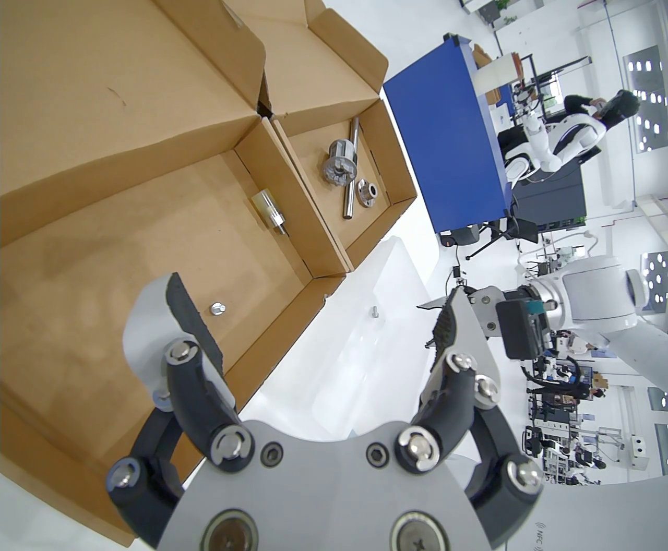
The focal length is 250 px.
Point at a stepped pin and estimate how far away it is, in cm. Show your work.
Location: (269, 207)
Opposite edges: (258, 192), (283, 234)
Apparent span = √((283 - 258)² + (234 - 192)²) = 49 px
Physical span ≈ 6.0 cm
Depth = focal length · physical span / apparent span = 250 · 6.0 / 49 = 30.6 cm
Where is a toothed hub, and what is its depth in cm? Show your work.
Location: (337, 164)
Opposite edges: (339, 139), (339, 186)
Apparent span = 186 - 139 = 47 px
Physical span ≈ 7.6 cm
Depth = focal length · physical span / apparent span = 250 · 7.6 / 47 = 40.4 cm
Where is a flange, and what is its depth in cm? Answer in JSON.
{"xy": [368, 191], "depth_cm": 49.0}
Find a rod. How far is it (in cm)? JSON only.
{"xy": [349, 202], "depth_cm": 44.8}
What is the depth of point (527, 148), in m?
1.795
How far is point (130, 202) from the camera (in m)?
0.223
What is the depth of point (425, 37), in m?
2.984
